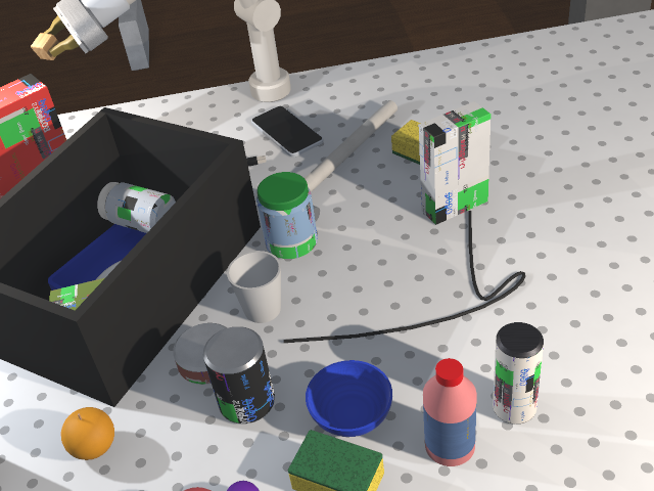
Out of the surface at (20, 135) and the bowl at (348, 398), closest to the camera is the bowl at (348, 398).
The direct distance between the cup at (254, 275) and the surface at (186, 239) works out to 0.11 metres.
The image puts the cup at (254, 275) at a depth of 1.24 metres.
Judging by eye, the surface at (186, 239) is 1.20 metres from the camera.
